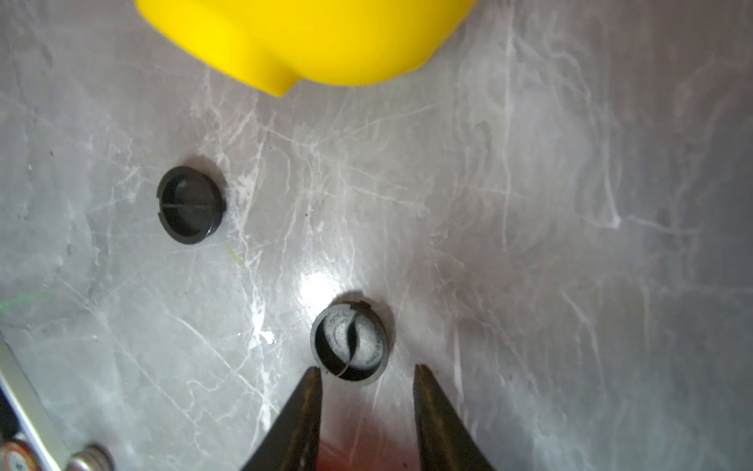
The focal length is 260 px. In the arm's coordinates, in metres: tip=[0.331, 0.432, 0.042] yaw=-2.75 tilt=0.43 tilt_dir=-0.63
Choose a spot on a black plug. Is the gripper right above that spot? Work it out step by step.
Black plug: pixel (349, 348)
Spot straight below the gripper: (382, 347)
Gap right in the image: about -0.016 m
Gap up in the image: about -0.004 m
Image right, in the arm's axes = (cos(yaw), sin(yaw)) = (cos(-2.75), sin(-2.75)) = (-0.924, -0.382)
Image up, in the arm's axes = (-sin(yaw), cos(yaw)) = (0.382, -0.924)
Move = gap right * image right + gap up * image up = -0.016 * (-0.924, -0.382) + (-0.004) * (0.382, -0.924) = (0.013, 0.010) m
Goal = tip + move = (0.331, 0.432) + (0.013, 0.010) = (0.344, 0.442) m
Distance to move = sqrt(0.013^2 + 0.010^2) = 0.016 m
Lined up (within 0.02 m)? 0.016 < 0.02, so yes
